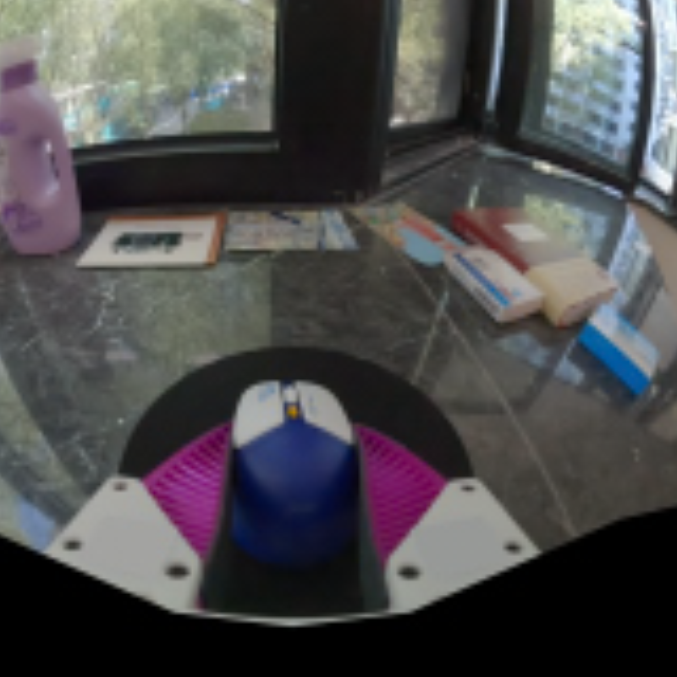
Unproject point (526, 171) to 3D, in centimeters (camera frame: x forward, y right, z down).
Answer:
(85.0, 53.8, -43.4)

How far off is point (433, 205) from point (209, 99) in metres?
0.369

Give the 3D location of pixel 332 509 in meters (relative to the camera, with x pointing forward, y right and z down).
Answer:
(0.126, -0.001, 0.064)

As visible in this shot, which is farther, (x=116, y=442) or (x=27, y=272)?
(x=27, y=272)

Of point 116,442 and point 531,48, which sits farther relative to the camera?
point 531,48

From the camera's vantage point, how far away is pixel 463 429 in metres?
0.247

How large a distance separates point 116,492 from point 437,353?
10.22 inches

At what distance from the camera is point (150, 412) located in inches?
8.75

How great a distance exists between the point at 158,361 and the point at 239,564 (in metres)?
0.162

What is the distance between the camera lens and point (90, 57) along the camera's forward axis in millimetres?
300

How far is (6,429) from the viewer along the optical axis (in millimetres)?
177

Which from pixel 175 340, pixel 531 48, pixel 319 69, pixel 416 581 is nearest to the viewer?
pixel 416 581

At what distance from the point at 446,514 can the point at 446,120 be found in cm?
98.0

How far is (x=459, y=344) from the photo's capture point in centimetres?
31.0

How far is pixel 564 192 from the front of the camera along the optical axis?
76.9 cm

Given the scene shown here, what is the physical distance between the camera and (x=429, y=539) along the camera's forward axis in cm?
8.4

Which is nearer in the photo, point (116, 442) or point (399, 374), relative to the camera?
point (116, 442)

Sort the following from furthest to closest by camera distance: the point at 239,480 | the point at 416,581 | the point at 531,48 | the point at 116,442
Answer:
the point at 531,48
the point at 116,442
the point at 239,480
the point at 416,581

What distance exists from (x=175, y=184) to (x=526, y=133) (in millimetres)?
1035

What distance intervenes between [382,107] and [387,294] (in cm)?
26.7

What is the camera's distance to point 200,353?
26.9 cm

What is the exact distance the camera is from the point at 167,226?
398 millimetres

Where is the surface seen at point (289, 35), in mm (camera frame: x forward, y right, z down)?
(310, -44, -337)
